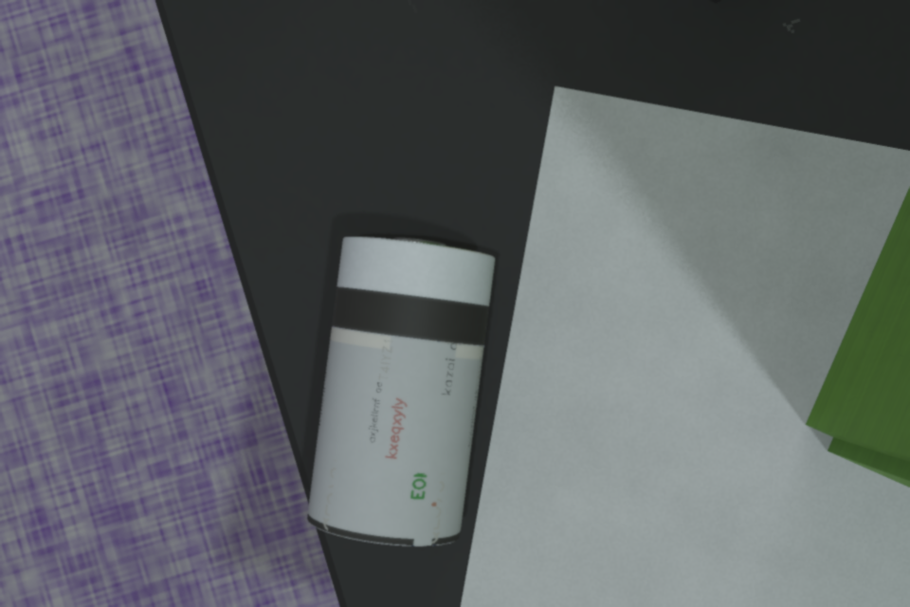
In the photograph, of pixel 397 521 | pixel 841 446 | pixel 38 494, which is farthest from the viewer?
pixel 38 494

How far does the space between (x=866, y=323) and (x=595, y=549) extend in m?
0.079

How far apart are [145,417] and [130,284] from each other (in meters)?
0.121

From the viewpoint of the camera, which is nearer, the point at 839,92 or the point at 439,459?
the point at 439,459

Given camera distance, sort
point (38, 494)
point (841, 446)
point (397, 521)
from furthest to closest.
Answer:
point (38, 494), point (841, 446), point (397, 521)

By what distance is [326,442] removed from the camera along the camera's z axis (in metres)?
0.216

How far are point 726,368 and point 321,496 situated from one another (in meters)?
0.097

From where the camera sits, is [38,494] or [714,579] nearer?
[714,579]

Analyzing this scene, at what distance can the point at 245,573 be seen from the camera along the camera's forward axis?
93.8 centimetres

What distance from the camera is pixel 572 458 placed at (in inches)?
9.48

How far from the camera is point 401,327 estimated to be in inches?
8.22

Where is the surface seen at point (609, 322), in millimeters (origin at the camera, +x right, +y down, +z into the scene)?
(36, 4, 241)

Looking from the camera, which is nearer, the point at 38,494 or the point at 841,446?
the point at 841,446

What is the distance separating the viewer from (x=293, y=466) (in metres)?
0.939

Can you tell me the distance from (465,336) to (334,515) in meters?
0.045

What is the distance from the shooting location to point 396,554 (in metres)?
0.241

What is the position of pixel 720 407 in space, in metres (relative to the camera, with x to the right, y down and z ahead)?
(0.061, 0.024, 0.241)

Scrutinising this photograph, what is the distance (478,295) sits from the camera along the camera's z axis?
0.710ft

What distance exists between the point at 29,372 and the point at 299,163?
30.90 inches

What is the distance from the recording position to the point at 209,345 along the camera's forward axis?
3.085 ft

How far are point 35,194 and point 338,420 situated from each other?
82.0cm

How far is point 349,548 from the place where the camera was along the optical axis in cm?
24.1

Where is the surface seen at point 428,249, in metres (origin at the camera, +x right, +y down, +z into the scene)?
(-0.005, -0.011, 0.209)
